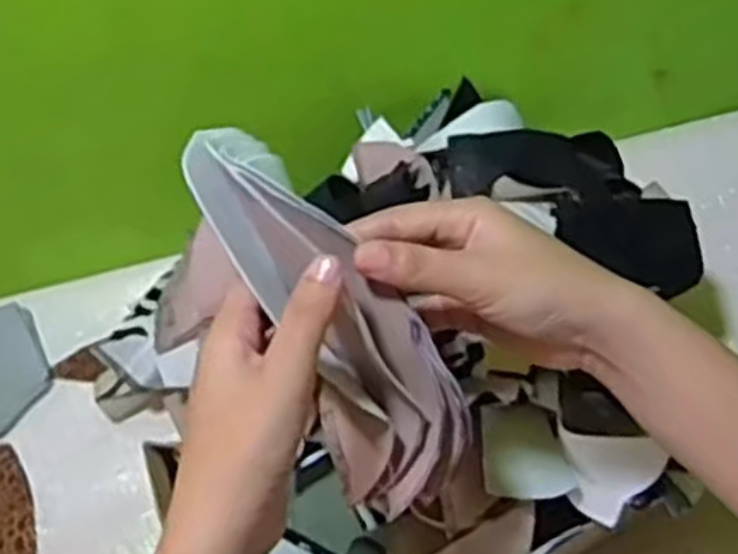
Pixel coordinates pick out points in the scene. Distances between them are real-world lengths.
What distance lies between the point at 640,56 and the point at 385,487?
48.7 cm

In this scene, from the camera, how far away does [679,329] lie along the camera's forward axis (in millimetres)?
399

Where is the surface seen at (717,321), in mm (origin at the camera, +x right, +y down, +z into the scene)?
(276, 35, 744)

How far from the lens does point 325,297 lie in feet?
1.245

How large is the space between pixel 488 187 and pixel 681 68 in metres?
0.285

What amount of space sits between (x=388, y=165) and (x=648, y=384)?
36.8 centimetres

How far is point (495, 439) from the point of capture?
22.28 inches

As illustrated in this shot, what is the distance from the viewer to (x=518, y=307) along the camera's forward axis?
1.309ft

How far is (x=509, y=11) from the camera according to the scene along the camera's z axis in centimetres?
73.0

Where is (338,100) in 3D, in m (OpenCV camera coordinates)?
(-0.023, -0.140, 0.760)

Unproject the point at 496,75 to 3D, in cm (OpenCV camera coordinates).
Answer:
(10.5, -16.6, 77.5)

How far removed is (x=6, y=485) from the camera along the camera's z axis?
2.493ft

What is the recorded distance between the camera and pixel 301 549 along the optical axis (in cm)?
65.9

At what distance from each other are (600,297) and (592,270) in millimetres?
14

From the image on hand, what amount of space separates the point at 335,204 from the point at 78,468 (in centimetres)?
26.8

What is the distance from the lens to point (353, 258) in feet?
1.307

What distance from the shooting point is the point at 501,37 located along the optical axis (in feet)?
2.457
